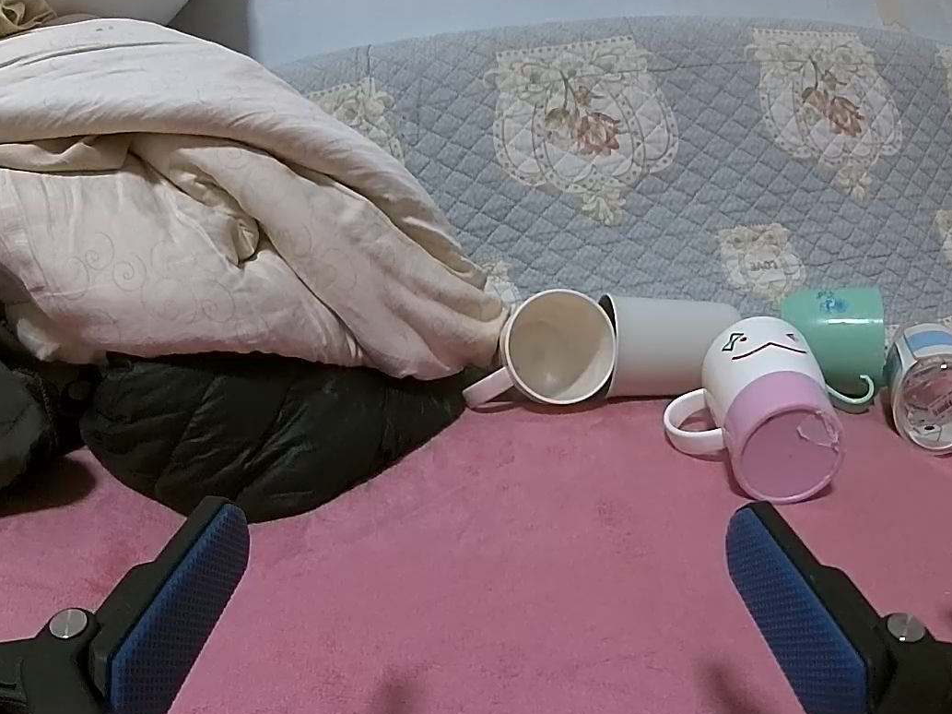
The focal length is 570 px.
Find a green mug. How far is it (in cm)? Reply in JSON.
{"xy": [841, 324], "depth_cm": 37.4}
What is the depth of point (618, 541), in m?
0.252
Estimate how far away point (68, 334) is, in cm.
26.5
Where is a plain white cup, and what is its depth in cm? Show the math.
Position in the image: (559, 344)
Edges: (538, 293), (541, 403)
Size in the image = sqrt((541 - 538)^2 + (403 - 293)^2) = 110 px
Real size ≈ 7.9 cm
Distance from the camera = focal length * real size / size in the image = 570 * 7.9 / 110 = 40.9 cm
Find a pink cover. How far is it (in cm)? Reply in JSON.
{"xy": [493, 685], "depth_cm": 17.2}
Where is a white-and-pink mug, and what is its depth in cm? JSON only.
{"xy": [764, 394], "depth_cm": 26.7}
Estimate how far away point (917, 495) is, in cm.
25.5
